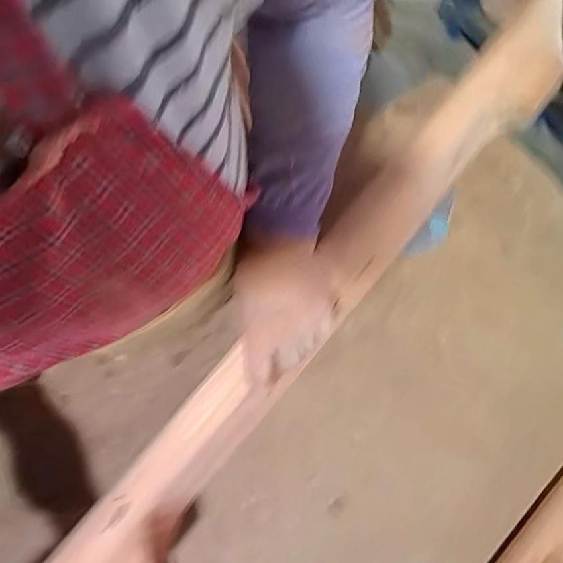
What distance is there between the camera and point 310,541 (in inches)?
17.83

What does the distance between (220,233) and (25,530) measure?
468mm

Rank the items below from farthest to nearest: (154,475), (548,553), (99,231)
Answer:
(548,553) → (154,475) → (99,231)

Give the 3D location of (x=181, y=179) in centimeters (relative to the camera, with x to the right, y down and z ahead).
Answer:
(-4.1, -4.3, 18.4)

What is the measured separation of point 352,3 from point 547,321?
1.349ft

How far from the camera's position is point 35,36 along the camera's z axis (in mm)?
126

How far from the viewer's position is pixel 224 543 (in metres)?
0.462

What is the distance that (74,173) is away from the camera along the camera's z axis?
0.517ft

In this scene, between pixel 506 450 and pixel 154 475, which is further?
pixel 506 450

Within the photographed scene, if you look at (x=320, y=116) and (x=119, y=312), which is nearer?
(x=119, y=312)

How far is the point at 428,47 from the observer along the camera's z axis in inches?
58.82

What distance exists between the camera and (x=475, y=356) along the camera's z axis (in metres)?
0.487

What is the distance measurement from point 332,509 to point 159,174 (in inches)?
16.86

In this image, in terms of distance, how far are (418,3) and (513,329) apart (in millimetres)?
1529

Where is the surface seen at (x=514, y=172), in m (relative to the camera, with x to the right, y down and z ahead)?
(0.301, -0.140, 0.527)

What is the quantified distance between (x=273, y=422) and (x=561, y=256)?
0.397 m

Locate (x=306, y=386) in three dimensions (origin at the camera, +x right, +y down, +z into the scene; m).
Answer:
(0.032, 0.125, 0.508)

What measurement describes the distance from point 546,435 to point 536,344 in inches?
3.95

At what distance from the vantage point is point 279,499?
474 mm

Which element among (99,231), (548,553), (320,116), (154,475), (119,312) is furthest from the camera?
(548,553)

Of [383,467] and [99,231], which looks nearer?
[99,231]

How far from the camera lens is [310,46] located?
0.884ft

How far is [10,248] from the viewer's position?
0.549 ft
